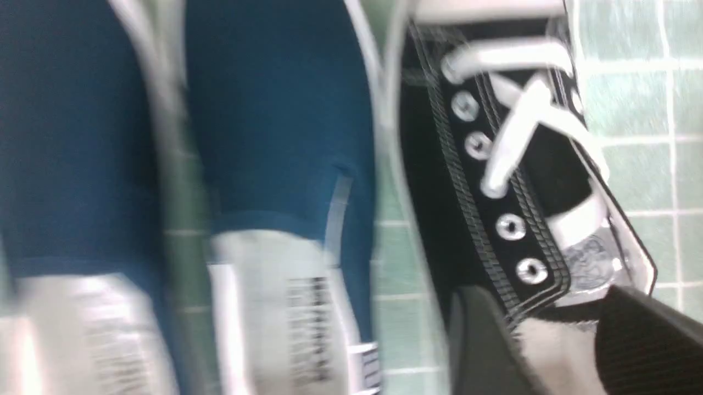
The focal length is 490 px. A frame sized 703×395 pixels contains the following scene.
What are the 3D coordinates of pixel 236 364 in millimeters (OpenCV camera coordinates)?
(-50, 68, 211)

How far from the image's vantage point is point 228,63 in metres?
0.21

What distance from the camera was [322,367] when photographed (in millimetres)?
213

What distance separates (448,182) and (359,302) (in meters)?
0.07

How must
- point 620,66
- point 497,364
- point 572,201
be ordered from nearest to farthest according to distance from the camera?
point 497,364, point 572,201, point 620,66

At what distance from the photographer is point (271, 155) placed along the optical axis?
8.31 inches

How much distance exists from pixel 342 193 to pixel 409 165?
3.3 centimetres

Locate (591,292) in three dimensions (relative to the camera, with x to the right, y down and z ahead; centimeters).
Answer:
(9.6, 3.6, 20.2)

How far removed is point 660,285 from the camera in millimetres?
276

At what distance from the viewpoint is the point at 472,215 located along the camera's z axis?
21.1cm

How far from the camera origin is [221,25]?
0.22m

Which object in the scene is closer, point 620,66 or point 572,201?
point 572,201

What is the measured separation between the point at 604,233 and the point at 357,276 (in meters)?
0.10

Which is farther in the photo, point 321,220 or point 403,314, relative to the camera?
point 403,314

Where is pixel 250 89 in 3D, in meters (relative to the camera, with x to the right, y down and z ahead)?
(-0.045, -0.049, 0.213)

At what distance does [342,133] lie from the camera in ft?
0.73

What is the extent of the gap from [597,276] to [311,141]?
0.430 feet

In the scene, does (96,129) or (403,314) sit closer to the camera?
(96,129)

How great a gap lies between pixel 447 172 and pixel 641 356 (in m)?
0.13

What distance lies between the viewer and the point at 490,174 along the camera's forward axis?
209mm

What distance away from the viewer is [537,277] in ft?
0.67

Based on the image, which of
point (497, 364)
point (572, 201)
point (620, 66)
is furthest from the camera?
point (620, 66)

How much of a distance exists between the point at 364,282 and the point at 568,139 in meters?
0.11
